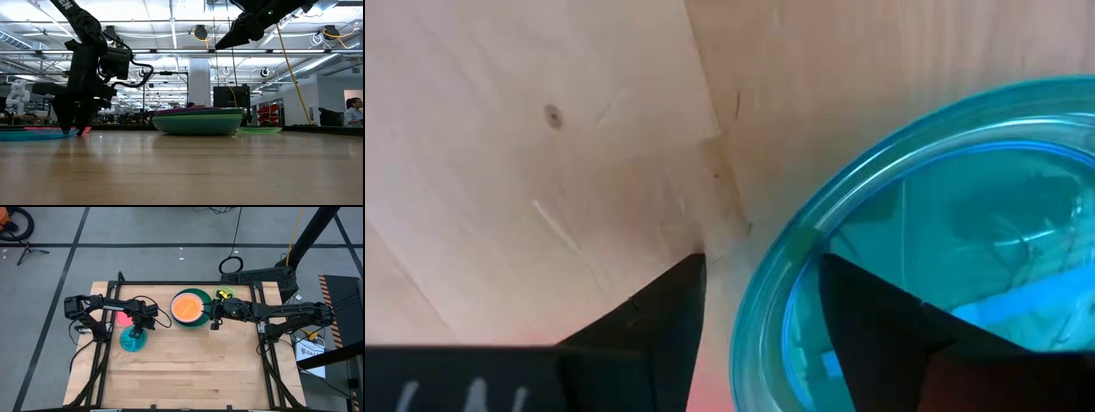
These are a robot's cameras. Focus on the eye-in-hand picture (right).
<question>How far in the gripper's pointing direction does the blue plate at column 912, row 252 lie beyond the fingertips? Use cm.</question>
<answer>0.6cm.</answer>
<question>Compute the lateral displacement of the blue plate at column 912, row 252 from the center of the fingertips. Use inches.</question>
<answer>Right 1.8in.</answer>
